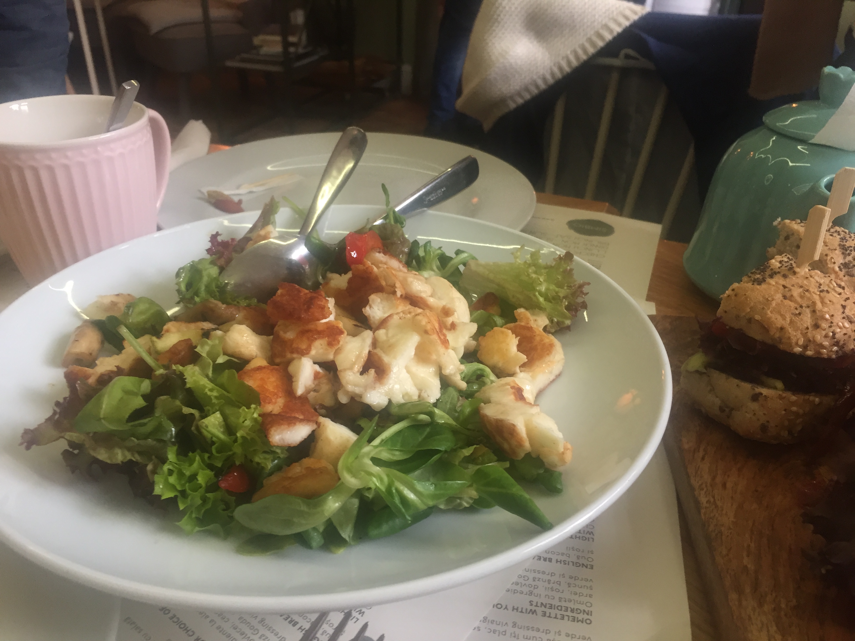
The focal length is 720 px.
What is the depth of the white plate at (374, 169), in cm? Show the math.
Edge pixels: (167, 180), (531, 183)
Real size parallel to the image plane ≈ 27.8 cm
Size in pixels = √((531 - 167)² + (183 - 180)²) = 364 px
Distance = focal length · real size / size in pixels = 720 · 27.8 / 364 = 55.0 cm
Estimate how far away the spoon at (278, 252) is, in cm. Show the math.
Edge pixels: (365, 133), (228, 291)
Real size parallel to the image plane ≈ 12.4 cm
Size in pixels = √((365 - 228)² + (291 - 133)²) = 209 px
Distance = focal length · real size / size in pixels = 720 · 12.4 / 209 = 42.7 cm
